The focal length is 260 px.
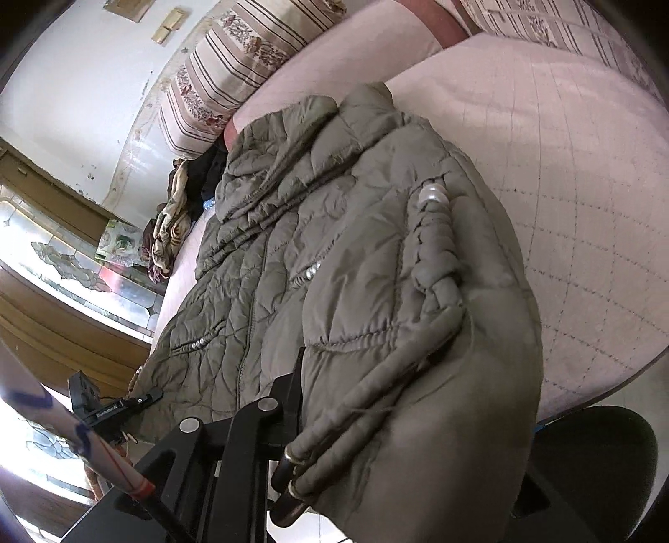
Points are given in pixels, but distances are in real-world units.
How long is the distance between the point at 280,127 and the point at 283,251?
0.887 feet

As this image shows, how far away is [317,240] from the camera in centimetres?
24.9

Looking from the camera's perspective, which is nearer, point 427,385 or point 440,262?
point 427,385

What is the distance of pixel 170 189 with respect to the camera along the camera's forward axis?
91.0 centimetres

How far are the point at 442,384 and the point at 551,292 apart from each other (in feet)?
0.43

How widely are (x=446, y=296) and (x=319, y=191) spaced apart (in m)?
0.25

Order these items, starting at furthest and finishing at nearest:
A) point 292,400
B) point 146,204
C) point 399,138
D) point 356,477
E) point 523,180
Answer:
point 146,204 → point 399,138 → point 523,180 → point 292,400 → point 356,477

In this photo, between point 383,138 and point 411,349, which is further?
point 383,138

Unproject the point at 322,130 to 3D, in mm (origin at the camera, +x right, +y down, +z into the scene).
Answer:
(-11, -216, 310)

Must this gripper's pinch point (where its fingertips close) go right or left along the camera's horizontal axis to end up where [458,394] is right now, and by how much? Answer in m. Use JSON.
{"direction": "right", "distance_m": 0.032}

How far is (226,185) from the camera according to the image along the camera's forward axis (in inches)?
16.02

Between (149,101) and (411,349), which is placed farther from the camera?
(149,101)

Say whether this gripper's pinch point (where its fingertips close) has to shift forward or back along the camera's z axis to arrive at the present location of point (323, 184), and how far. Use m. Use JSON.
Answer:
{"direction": "forward", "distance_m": 0.164}

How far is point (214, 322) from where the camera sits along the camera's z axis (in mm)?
313

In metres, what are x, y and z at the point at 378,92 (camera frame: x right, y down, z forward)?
(0.070, -0.285, 0.296)

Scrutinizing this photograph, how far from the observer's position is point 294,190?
31.4 cm

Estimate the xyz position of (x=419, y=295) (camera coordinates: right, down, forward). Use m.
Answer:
(0.031, 0.003, 0.086)

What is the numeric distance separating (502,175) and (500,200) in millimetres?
31

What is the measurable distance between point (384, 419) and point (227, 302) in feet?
0.96

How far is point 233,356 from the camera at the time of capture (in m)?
0.25

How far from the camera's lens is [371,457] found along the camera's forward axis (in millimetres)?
61

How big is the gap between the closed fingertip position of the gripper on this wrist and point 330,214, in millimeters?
168

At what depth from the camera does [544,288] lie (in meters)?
0.13

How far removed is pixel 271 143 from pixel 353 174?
221mm

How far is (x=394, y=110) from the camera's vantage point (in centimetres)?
27.3

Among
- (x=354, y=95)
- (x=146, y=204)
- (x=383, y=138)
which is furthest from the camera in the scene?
(x=146, y=204)

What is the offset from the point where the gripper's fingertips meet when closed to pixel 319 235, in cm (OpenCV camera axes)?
(-1.3, -8.7, 12.2)
